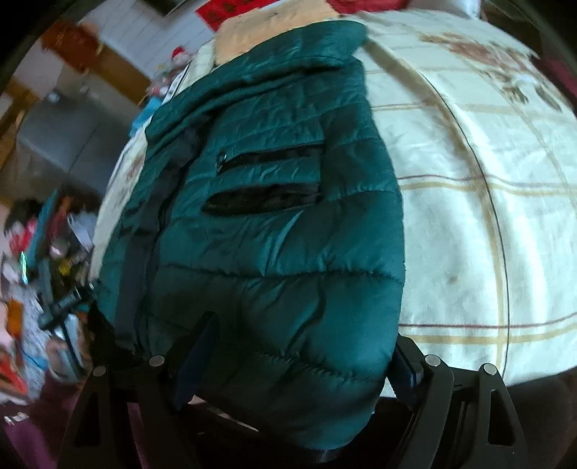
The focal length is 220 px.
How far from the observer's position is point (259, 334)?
0.352 feet

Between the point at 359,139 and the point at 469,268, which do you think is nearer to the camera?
the point at 469,268

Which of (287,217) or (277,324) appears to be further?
(287,217)

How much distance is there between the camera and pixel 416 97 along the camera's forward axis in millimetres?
146

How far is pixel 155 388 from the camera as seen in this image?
53 millimetres

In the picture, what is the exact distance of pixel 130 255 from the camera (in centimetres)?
20.4

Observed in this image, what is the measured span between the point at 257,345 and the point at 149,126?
1.476 feet

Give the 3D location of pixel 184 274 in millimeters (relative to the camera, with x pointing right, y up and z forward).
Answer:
(-81, -16, 157)

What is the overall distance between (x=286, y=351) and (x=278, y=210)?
8.5 cm

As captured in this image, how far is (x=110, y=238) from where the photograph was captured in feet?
1.05

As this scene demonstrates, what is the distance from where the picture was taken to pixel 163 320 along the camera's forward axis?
0.15 m

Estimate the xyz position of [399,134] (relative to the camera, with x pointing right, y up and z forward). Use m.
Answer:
(0.089, 0.095, 0.143)

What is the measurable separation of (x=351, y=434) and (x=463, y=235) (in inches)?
4.84

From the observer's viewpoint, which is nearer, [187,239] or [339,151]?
[339,151]

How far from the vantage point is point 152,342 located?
0.15m

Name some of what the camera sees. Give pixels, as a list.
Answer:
- red banner (230, 14)

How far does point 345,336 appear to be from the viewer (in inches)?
3.30

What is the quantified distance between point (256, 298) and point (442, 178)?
0.466 ft
